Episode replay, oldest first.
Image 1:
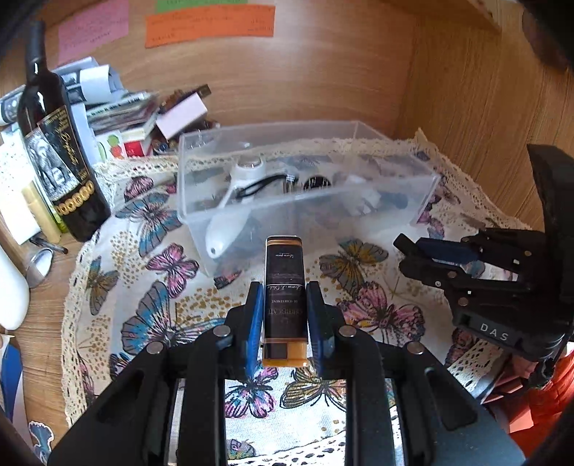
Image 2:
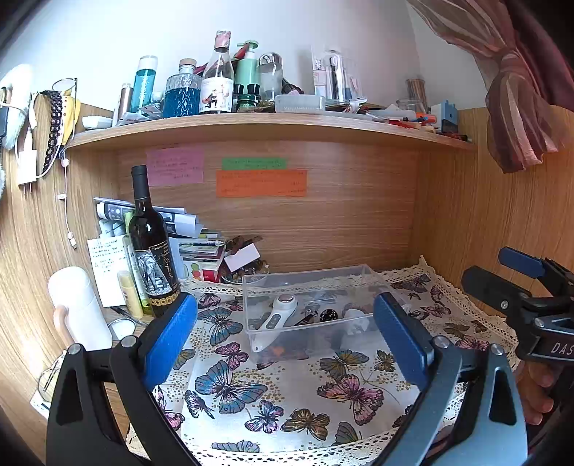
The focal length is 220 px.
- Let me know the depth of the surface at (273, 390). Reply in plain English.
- It's roughly 244 mm from the lens.
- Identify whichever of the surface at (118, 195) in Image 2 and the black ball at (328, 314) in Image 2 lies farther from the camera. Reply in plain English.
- The surface at (118, 195) in Image 2 sits farther back.
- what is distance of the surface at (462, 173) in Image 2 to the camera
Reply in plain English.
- 363 mm from the camera.
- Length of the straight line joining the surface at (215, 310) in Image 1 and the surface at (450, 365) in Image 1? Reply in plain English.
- Approximately 204 mm.
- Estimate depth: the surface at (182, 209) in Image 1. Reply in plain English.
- Maybe 131 mm.
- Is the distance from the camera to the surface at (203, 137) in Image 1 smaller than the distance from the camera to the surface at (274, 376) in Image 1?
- nope
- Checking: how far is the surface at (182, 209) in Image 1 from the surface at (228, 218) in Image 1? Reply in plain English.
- Roughly 31 mm.
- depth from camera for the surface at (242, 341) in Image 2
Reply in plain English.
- I'd say 329 mm.
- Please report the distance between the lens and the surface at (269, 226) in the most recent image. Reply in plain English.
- It's roughly 528 mm from the lens.
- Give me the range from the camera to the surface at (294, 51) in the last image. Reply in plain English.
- It's roughly 417 mm from the lens.
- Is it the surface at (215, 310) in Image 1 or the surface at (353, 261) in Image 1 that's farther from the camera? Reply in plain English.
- the surface at (353, 261) in Image 1
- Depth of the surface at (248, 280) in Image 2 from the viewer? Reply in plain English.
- It's roughly 413 mm from the lens.
